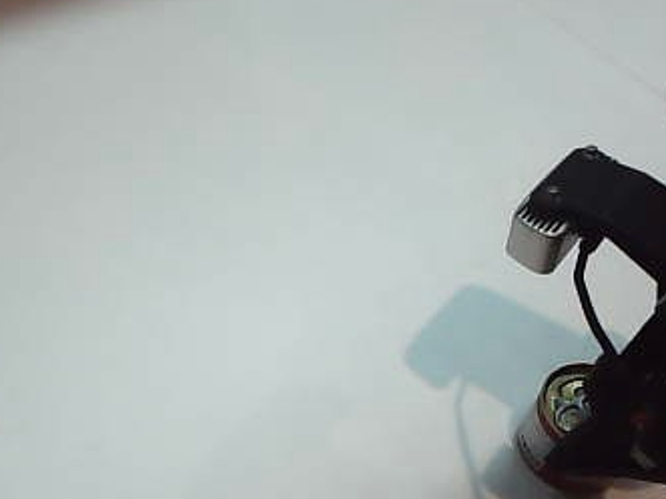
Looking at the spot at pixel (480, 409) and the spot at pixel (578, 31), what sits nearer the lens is the spot at pixel (480, 409).
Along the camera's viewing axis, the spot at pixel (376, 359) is 493 millimetres out.
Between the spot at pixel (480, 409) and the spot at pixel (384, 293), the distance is 88 millimetres.
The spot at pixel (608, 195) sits 402 millimetres from the camera.
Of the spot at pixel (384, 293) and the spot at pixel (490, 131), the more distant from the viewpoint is the spot at pixel (490, 131).
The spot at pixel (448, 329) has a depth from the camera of 518 millimetres.
